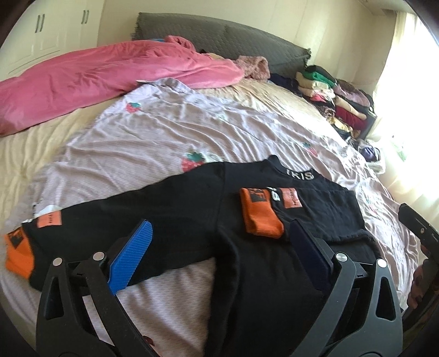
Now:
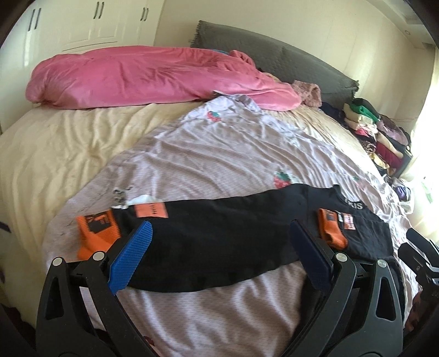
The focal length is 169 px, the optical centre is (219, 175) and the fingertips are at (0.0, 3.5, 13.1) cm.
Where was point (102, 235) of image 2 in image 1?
[20, 249]
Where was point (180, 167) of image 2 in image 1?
[81, 170]
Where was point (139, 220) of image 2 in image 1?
[38, 230]
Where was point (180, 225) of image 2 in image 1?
[71, 231]
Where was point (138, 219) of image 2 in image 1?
[37, 230]
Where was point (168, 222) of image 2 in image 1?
[62, 229]
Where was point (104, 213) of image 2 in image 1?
[19, 228]
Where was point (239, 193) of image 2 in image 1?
[135, 186]
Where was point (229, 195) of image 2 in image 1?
[124, 191]
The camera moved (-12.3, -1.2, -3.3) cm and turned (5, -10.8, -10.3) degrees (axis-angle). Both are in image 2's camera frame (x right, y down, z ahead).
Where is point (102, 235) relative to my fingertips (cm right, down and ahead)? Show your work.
Same point in image 1: (20, 249)
Lens distortion: too large to triangulate
Estimated depth ≈ 15.4 cm
Right of the camera ≈ -13.7 cm
Down from the camera ≈ 7.1 cm
Offset = (right, down, depth) - fingertips = (-13.7, 7.1, 15.4) - (0.0, 3.5, 13.1) = (-13.7, 3.6, 2.3) cm
If I closed now, would that point be between the fingertips? no
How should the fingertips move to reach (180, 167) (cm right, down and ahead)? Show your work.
Same point in image 1: (81, 170)
Lens distortion: too large to triangulate
Estimated depth ≈ 30.1 cm
Right of the camera = (x - centre x) * depth / focal length = (180 - 219) * 30.1 / 169 = -6.9 cm
Down from the camera = (y - centre y) * depth / focal length = (167 - 175) * 30.1 / 169 = -1.4 cm
Offset = (right, down, depth) - fingertips = (-6.9, -1.4, 30.1) - (0.0, 3.5, 13.1) = (-6.9, -4.9, 17.0) cm
If I closed now, would that point be between the fingertips? no
